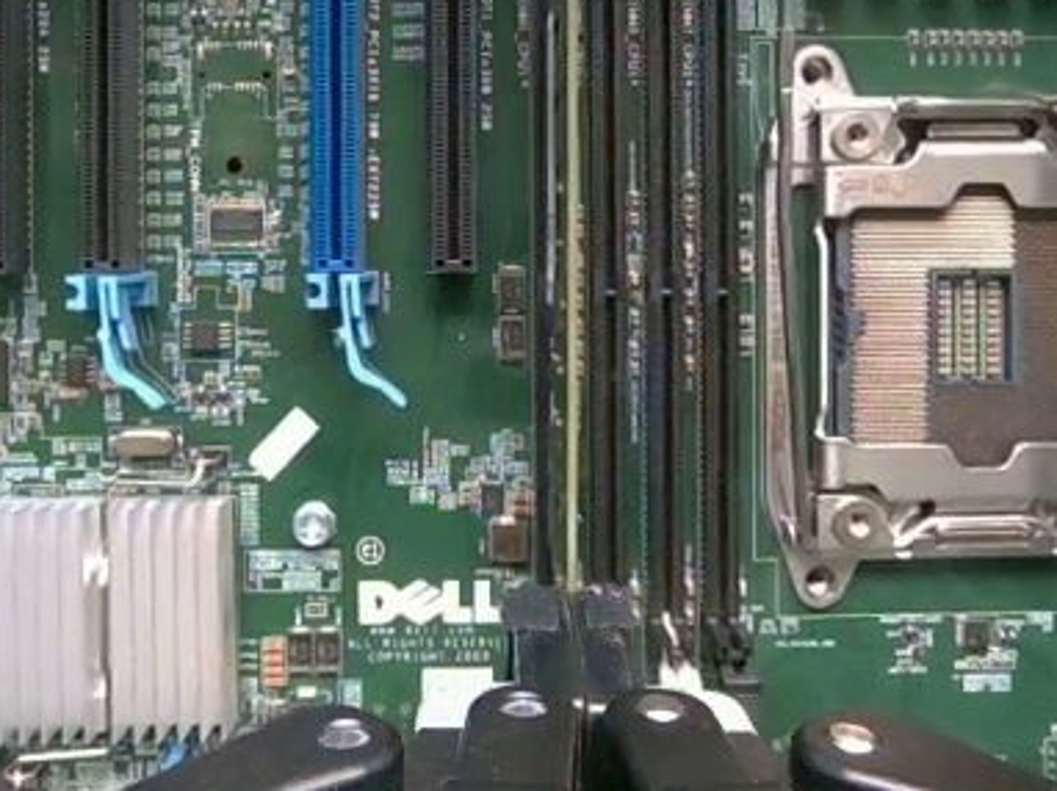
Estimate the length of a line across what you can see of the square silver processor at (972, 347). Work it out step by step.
Real size ≈ 8.3 cm
Opposite edges: (968, 100), (976, 557)
Apparent size = sqrt((976 - 968)^2 + (557 - 100)^2) = 457 px
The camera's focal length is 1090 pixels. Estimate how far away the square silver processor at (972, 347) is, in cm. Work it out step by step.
Depth = focal length * real size / apparent size = 1090 * 8.3 / 457 = 19.8 cm
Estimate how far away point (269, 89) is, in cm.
20.0
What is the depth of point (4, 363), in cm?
19.8
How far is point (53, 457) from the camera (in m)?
0.20
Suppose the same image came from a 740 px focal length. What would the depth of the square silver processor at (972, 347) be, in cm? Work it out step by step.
Depth = focal length * real size / apparent size = 740 * 8.3 / 457 = 13.4 cm
